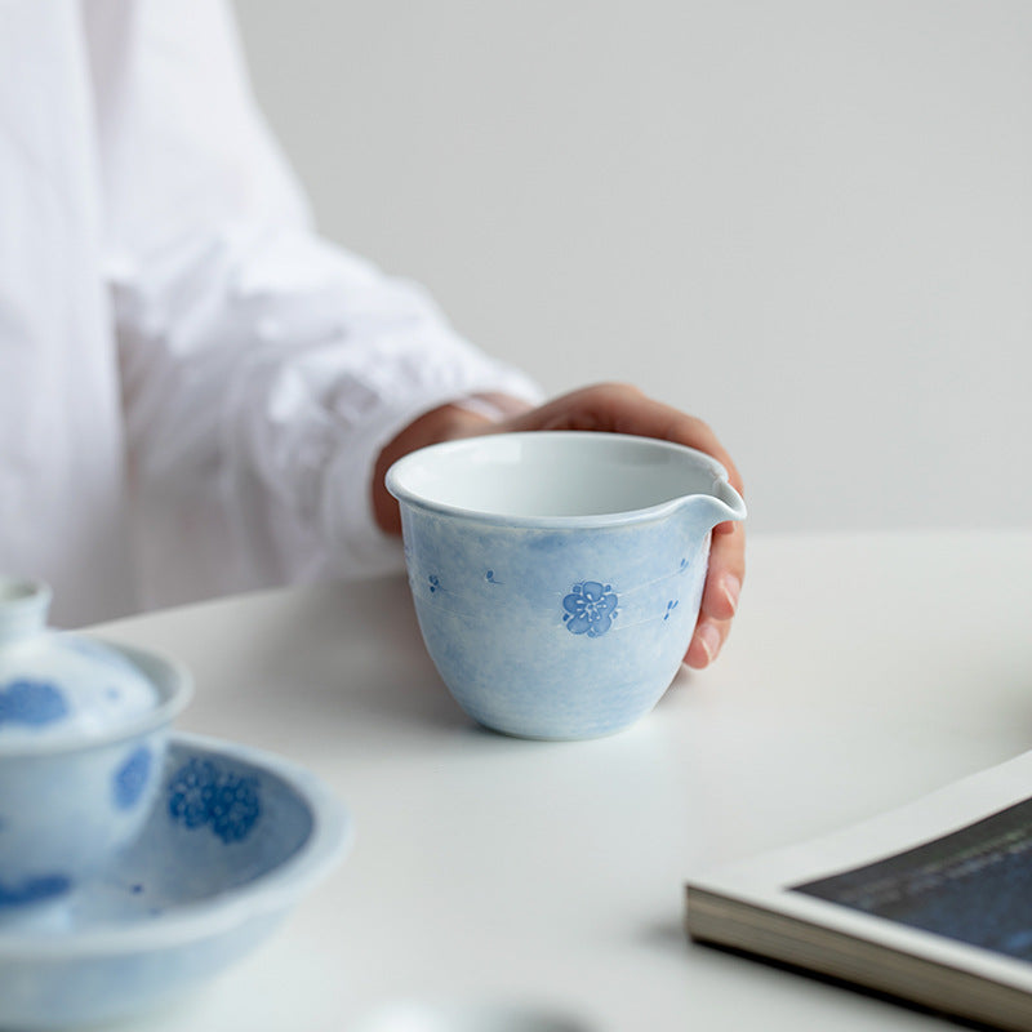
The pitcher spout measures 1.7 centimeters across.
